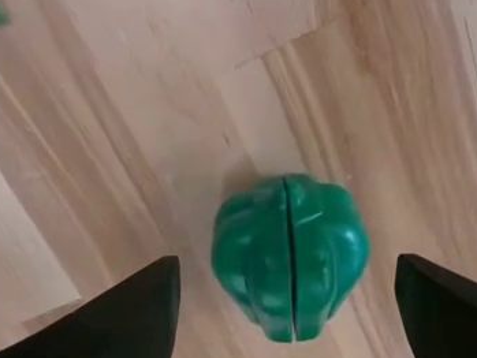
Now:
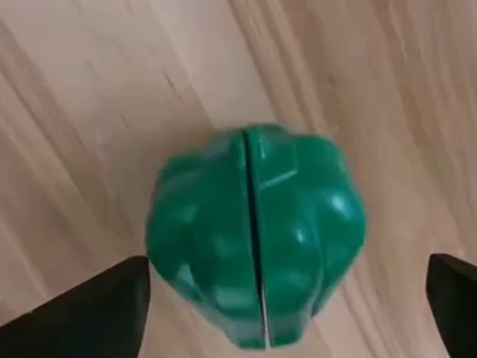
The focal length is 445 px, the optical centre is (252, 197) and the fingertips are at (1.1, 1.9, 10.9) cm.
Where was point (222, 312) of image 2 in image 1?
[266, 313]
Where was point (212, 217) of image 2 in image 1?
[262, 244]
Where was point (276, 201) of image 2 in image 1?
[307, 233]
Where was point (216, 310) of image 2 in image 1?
[261, 311]
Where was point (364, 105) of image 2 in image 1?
[371, 160]
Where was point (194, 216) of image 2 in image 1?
[249, 242]
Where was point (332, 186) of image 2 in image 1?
[347, 223]
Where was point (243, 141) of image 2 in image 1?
[285, 190]
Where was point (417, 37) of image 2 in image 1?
[412, 113]
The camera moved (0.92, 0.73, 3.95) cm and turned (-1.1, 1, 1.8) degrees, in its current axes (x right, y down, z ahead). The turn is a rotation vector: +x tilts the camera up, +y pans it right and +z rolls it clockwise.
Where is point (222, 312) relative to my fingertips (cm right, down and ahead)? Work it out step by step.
Match in image 1: (266, 313)
Lens distortion: small
Corrected for the turn = (266, 313) rotated by (1.1, -1, -1.8) degrees = (262, 303)
Shift in x = 262 − 222 = 40 px
Pixels from centre = 262 − 252 = 10 px
Depth = (focal length × move right − pixels from centre × move ahead) ÷ shift = (445 × 0.92 − 10 × 3.95) ÷ 40 = (409.4 − 39.5) ÷ 40 = 369.9 ÷ 40 = 9.2 cm
Right of the camera = (x − centre x) × depth ÷ focal length = (222 − 252) × 9.2 ÷ 445 = -0.6 cm
Down from the camera = (y − centre y) × depth ÷ focal length = (312 − 197) × 9.2 ÷ 445 = 2.4 cm
From the fingertips = (right, down, depth) − fingertips = (-0.6, 2.4, 9.2) − (1.1, 1.9, 10.9) = (-1.7, 0.5, -1.7) cm
Between the fingers? yes
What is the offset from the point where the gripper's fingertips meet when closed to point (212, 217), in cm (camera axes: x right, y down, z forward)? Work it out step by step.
Match in image 1: (262, 244)
Lens distortion: small
Corrected for the turn = (262, 244) rotated by (1.1, -1, -1.8) degrees = (256, 235)
Shift in x = 256 − 212 = 44 px
Pixels from centre = 256 − 252 = 4 px
Depth = (focal length × move right − pixels from centre × move ahead) ÷ shift = (445 × 0.92 − 4 × 3.95) ÷ 44 = (409.4 − 15.8) ÷ 44 = 393.6 ÷ 44 = 8.9 cm
Right of the camera = (x − centre x) × depth ÷ focal length = (212 − 252) × 8.9 ÷ 445 = -0.8 cm
Down from the camera = (y − centre y) × depth ÷ focal length = (217 − 197) × 8.9 ÷ 445 = 0.4 cm
From the fingertips = (right, down, depth) − fingertips = (-0.8, 0.4, 8.9) − (1.1, 1.9, 10.9) = (-1.9, -1.5, -2.0) cm
Between the fingers? no
